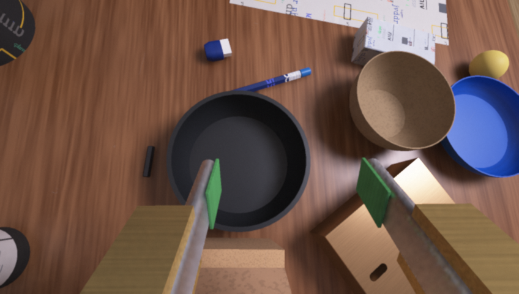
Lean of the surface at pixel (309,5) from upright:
90°
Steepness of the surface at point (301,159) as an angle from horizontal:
81°
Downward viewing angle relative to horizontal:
75°
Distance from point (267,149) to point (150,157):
4.8 in
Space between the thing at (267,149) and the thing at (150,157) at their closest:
1.2 in
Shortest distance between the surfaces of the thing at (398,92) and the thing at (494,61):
3.4 in
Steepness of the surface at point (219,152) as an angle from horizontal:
0°
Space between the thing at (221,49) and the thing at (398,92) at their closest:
5.4 in
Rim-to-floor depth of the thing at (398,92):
1.8 in
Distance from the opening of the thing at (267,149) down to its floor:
1.3 in
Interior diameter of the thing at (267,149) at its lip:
4.9 in
